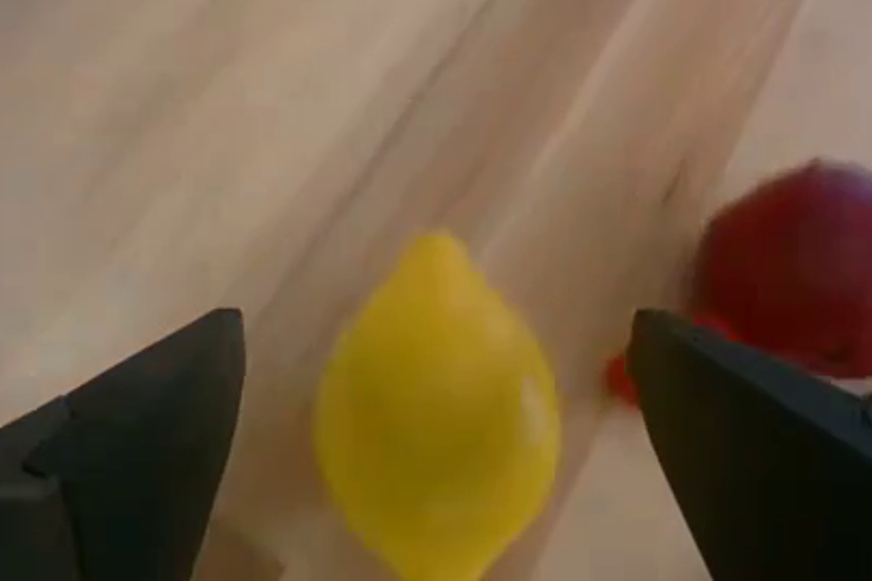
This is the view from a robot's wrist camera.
An arrow in the image starts at the red fruit located at (825, 264) and ends at the yellow lemon-shaped fruit located at (434, 417). Ignoring vertical movement, which way does it point, left or right?
left

To swap the red fruit located at (825, 264) and the yellow lemon-shaped fruit located at (434, 417), which way should someone at the camera slide the yellow lemon-shaped fruit located at (434, 417), left or right?
right

Treating the image as a 2D array with row 0 at the bottom, is the yellow lemon-shaped fruit located at (434, 417) in a lower-numbered row than the red fruit located at (825, 264)?
yes

After applying np.flipud to the image, which would appear higher, the yellow lemon-shaped fruit located at (434, 417) or the red fruit located at (825, 264)?
the yellow lemon-shaped fruit

